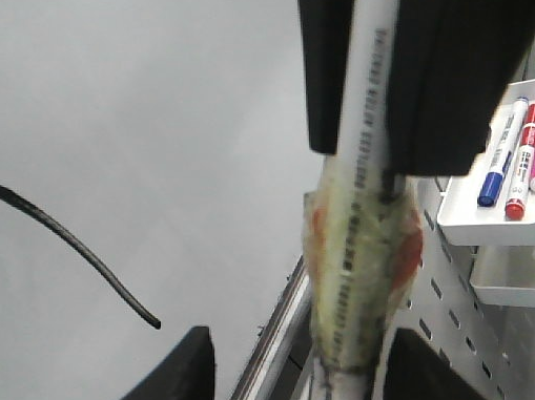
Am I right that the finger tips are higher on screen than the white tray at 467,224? No.
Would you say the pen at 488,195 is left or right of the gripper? Right.
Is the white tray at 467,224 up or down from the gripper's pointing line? Down.
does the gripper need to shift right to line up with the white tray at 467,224 Yes.
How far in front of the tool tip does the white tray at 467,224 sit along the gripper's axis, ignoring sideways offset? 30.7 centimetres.
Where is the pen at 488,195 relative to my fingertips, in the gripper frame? 16.8 centimetres to the right; 7.0 centimetres down; 33.1 centimetres forward.
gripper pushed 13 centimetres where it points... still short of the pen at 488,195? Yes.
